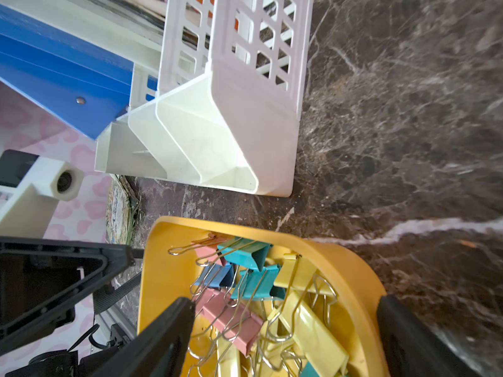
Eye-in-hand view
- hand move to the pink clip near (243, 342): left by 0.032 m; down by 0.093 m; forward by 0.039 m
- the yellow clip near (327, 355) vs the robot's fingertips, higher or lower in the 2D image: lower
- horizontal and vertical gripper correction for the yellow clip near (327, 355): right by 0.027 m; down by 0.055 m
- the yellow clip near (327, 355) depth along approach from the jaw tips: 0.011 m
